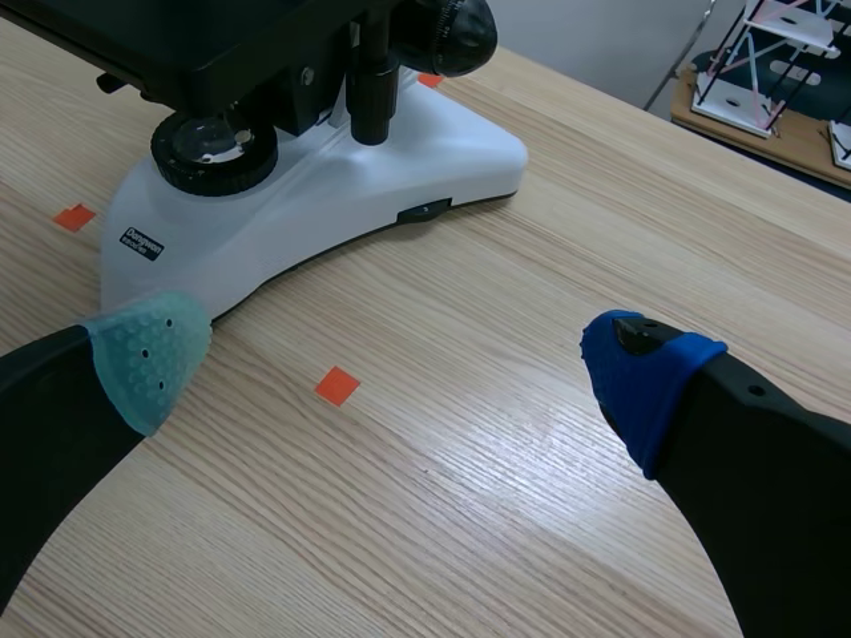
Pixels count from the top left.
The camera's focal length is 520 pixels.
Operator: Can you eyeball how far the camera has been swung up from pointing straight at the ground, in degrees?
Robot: 32
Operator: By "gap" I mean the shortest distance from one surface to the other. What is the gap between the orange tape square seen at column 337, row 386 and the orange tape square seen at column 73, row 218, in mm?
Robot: 197
